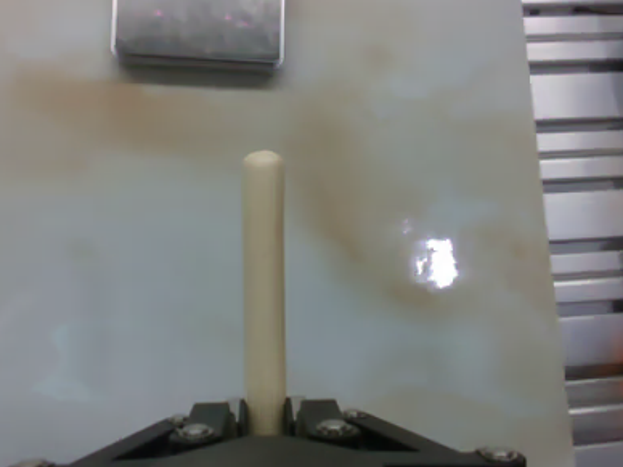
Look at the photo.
the spot at pixel column 116, row 34 depth (from camera) ... 0.42m
est. distance the spot at pixel column 217, row 148 to the spot at pixel column 551, row 162 ... 0.22m
real distance the spot at pixel column 485, row 300 to the spot at pixel column 116, row 34 ... 0.28m
estimated depth of the spot at pixel column 551, row 162 ... 0.48m
measured depth of the spot at pixel column 204, row 93 ... 0.44m
the spot at pixel column 485, row 300 depth from viewpoint ... 0.46m
estimated depth of the spot at pixel column 217, row 148 ... 0.44m
distance from camera to the spot at pixel column 370, row 98 ... 0.46m
